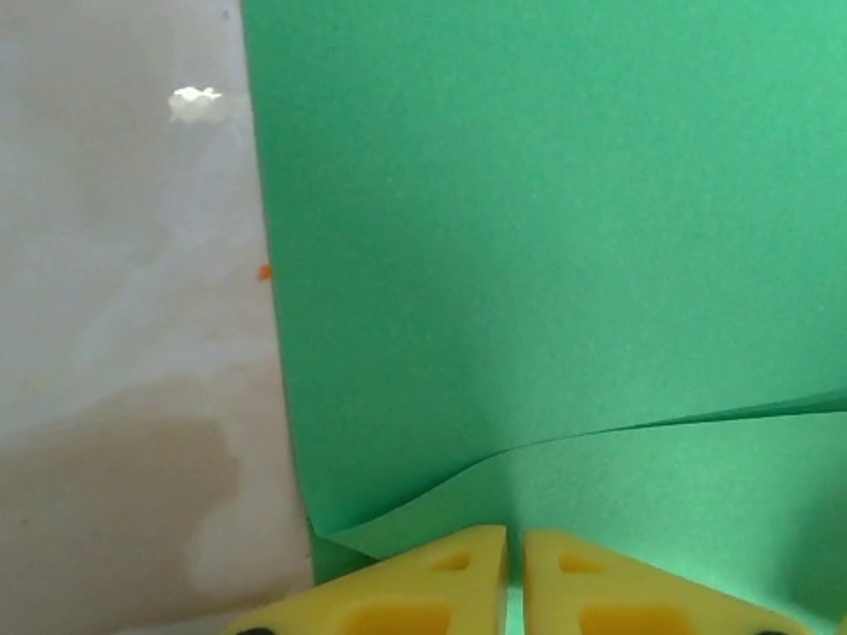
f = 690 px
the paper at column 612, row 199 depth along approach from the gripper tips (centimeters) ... 1.3
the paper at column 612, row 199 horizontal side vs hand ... right
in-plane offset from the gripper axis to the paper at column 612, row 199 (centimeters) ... 1.2 right and 4.7 up
